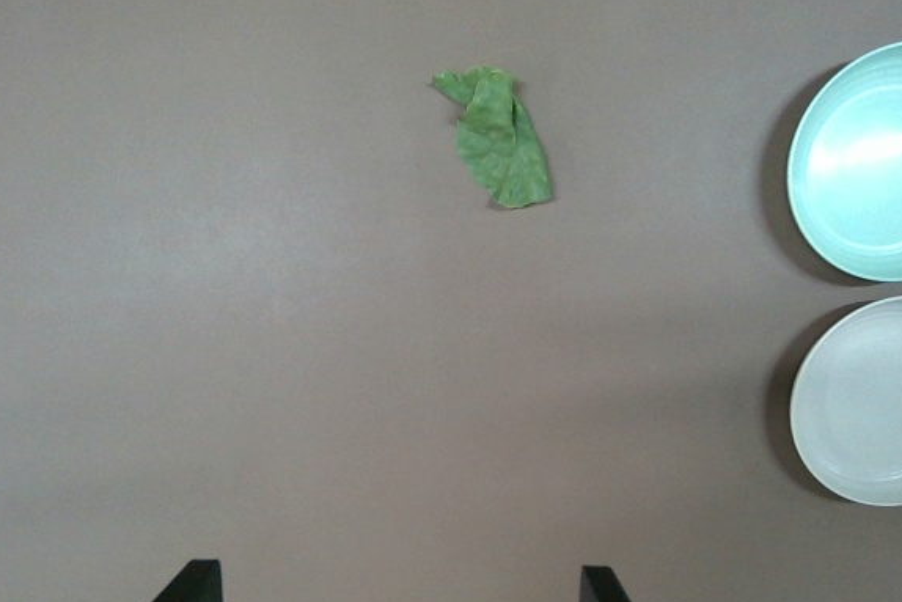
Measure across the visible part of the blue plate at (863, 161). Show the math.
Physical size ≈ 18.6 cm
Edges: (862, 55), (862, 277)
Size in pixels = 277 - 55 = 222 px
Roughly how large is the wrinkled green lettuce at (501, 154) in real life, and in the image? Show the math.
Physical size ≈ 12.8 cm
Edges: (469, 69), (521, 206)
Size in pixels = √((521 - 469)² + (206 - 69)²) = 147 px
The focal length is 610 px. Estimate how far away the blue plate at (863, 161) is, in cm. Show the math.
Depth = focal length × physical size / size in pixels = 610 × 18.6 / 222 = 51.1 cm
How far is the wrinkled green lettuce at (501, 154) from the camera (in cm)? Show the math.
Depth = focal length × physical size / size in pixels = 610 × 12.8 / 147 = 53.1 cm
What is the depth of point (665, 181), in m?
0.551
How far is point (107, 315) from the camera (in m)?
0.585
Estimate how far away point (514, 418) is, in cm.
59.2
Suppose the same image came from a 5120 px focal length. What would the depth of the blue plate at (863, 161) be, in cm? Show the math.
Depth = focal length × physical size / size in pixels = 5120 × 18.6 / 222 = 429.0 cm
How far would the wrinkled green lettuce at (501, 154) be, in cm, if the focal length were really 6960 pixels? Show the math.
Depth = focal length × physical size / size in pixels = 6960 × 12.8 / 147 = 606.0 cm
